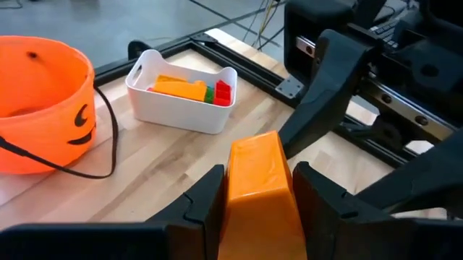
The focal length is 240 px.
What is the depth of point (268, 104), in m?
0.586
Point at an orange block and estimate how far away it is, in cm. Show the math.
Pixel: (182, 89)
Endpoints: (157, 82), (205, 92)
Span in the image = sqrt((205 - 157)**2 + (92 - 82)**2) = 49 px
Physical span ~ 9.3 cm
Depth = focal length * physical span / span in the image = 240 * 9.3 / 49 = 45.6 cm
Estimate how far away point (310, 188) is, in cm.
7.8
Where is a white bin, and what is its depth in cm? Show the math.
Pixel: (160, 108)
Endpoints: (125, 80), (234, 105)
Span in the image = sqrt((234 - 125)**2 + (105 - 80)**2) = 112 px
Physical span ~ 19.7 cm
Depth = focal length * physical span / span in the image = 240 * 19.7 / 112 = 42.2 cm
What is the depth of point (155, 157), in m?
0.408
